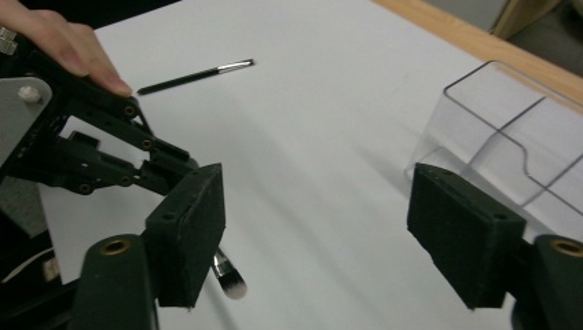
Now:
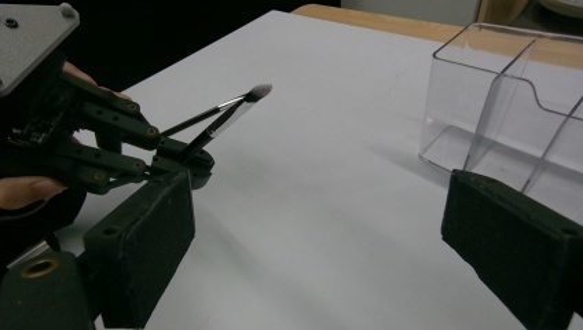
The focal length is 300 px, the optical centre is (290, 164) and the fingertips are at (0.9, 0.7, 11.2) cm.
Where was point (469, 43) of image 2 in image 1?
[481, 84]
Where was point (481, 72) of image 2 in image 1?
[483, 123]
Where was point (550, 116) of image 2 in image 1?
[531, 183]
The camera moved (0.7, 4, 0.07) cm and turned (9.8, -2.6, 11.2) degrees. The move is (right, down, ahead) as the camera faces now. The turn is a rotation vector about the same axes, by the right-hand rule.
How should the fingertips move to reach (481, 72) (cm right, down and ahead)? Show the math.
In image 1: (483, 123)
Lens distortion: small
Without the rotation = (483, 123) rotated by (-9.8, 2.6, -11.2) degrees = (492, 135)
Shift in y = 135 − 72 = 63 px
Pixels from centre = 135 − 164 = -29 px
Depth = (focal length × move down − pixels from centre × move ahead) ÷ shift = (300 × 4 − (-29) × 0.07) ÷ 63 = (1200 − (-2.03)) ÷ 63 = 1202.03 ÷ 63 = 19.1 cm
Right of the camera = (x − centre x) × depth ÷ focal length = (481 − 290) × 19.1 ÷ 300 = 12.2 cm
Down from the camera = (y − centre y) × depth ÷ focal length = (72 − 164) × 19.1 ÷ 300 = -5.9 cm
From the fingertips = (right, down, depth) − fingertips = (12.2, -5.9, 19.1) − (0.9, 0.7, 11.2) = (11.3, -6.6, 7.9) cm
Would the fingertips close on that exact spot? no
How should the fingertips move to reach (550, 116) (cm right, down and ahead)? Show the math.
In image 1: (531, 183)
Lens distortion: small
Without the rotation = (531, 183) rotated by (-9.8, 2.6, -11.2) degrees = (562, 185)
Shift in y = 185 − 116 = 69 px
Pixels from centre = 185 − 164 = 21 px
Depth = (focal length × move down − pixels from centre × move ahead) ÷ shift = (300 × 4 − 21 × 0.07) ÷ 69 = (1200 − 1.47) ÷ 69 = 1198.53 ÷ 69 = 17.4 cm
Right of the camera ≈ 15.2 cm
Down from the camera ≈ -2.9 cm
From the fingertips = (right, down, depth) − fingertips = (15.2, -2.9, 17.4) − (0.9, 0.7, 11.2) = (14.3, -3.6, 6.2) cm
Would the fingertips close on that exact spot? no
